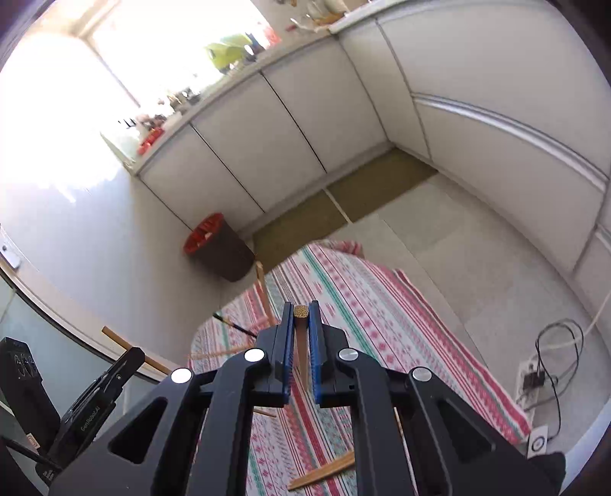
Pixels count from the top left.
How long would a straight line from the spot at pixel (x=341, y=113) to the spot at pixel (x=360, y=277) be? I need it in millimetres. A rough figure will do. about 905 mm
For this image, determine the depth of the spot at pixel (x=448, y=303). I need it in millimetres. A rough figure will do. about 583 mm
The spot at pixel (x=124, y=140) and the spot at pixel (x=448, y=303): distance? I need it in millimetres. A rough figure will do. about 1641 mm
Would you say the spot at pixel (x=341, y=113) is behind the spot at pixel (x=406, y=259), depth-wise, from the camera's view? yes
